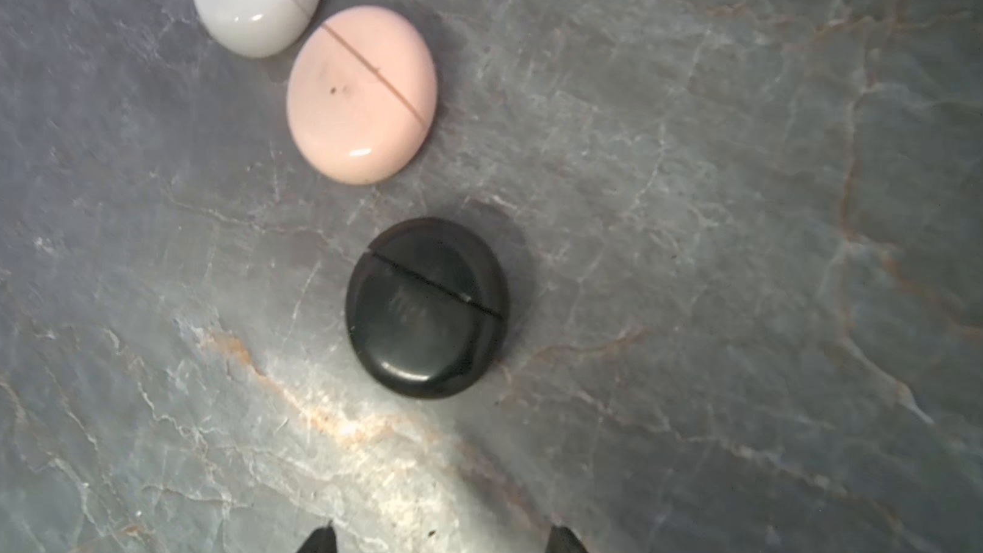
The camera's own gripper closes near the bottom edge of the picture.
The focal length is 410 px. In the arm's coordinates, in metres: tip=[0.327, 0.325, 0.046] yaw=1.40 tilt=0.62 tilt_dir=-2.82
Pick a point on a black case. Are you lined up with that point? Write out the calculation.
Black case: pixel (428, 307)
Where the gripper would land, going straight down: (470, 499)
Gap right in the picture ≈ -0.006 m
Gap up in the picture ≈ 0.054 m
Picture right, in the arm's axes = (cos(yaw), sin(yaw)) = (cos(1.40), sin(1.40)) = (0.170, 0.985)
Picture up, in the arm's axes = (-sin(yaw), cos(yaw)) = (-0.985, 0.170)
Move = gap right · picture right + gap up · picture up = -0.006 · (0.170, 0.985) + 0.054 · (-0.985, 0.170) = (-0.054, 0.003) m
Goal = tip + move = (0.327, 0.325) + (-0.054, 0.003) = (0.273, 0.328) m
Distance to move = √((-0.054)² + 0.003²) = 0.054 m
Lined up (within 0.02 m)? 0.054 ≥ 0.02, so no
